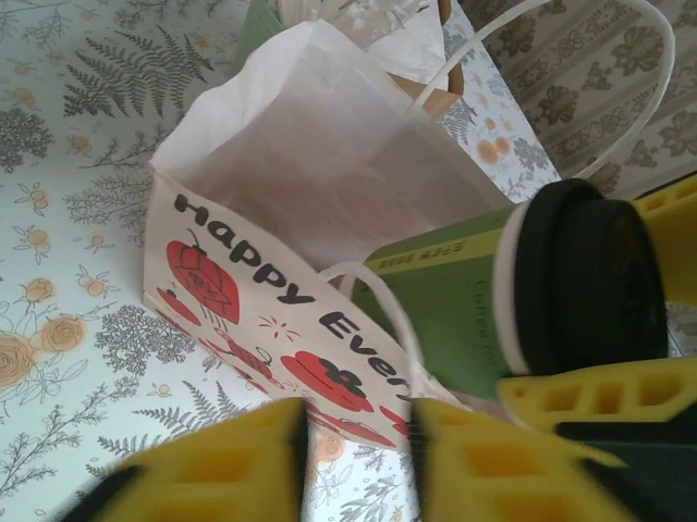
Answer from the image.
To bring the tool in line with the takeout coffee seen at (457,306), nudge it right.
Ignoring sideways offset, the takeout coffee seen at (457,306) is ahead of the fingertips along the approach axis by 5 cm.
